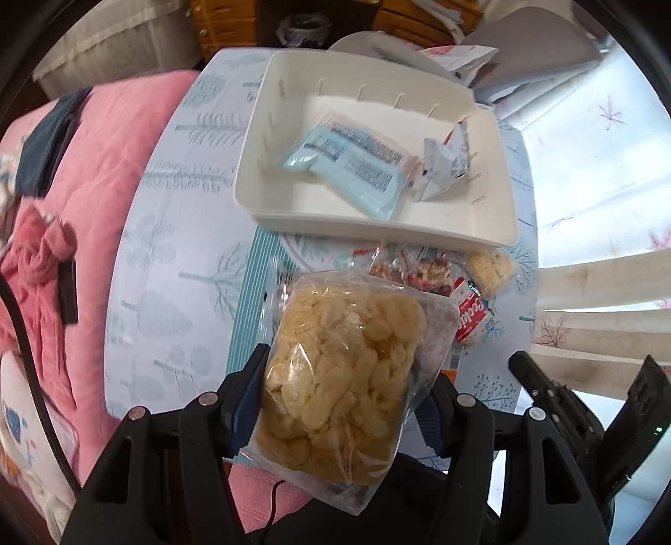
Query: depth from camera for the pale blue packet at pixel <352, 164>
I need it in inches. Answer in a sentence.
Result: The camera is separated from the pale blue packet at pixel <352, 164> by 10.8 inches.
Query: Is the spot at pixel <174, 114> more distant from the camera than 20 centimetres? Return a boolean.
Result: true
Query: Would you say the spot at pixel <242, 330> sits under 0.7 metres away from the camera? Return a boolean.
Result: true
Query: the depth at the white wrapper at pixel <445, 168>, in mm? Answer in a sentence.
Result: Along the camera's viewing axis, the white wrapper at pixel <445, 168> is 263 millimetres out.
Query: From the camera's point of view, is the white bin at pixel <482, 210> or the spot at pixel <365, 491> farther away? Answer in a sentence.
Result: Comparing the white bin at pixel <482, 210> and the spot at pixel <365, 491>, the more distant object is the white bin at pixel <482, 210>.
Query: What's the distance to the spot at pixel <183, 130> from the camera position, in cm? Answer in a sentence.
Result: In camera coordinates, the spot at pixel <183, 130> has a depth of 28.2 centimetres.
